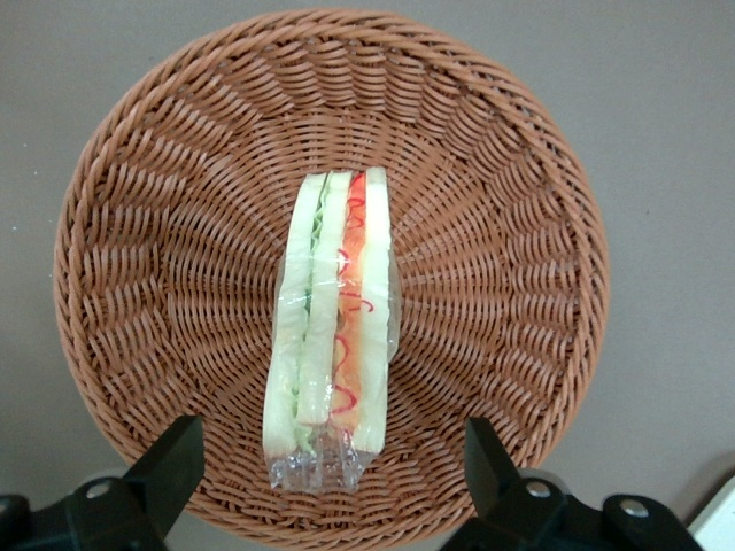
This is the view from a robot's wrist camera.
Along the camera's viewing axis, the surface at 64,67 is 27 cm out.
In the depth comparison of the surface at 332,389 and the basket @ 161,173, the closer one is the surface at 332,389.
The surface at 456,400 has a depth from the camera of 29 cm.
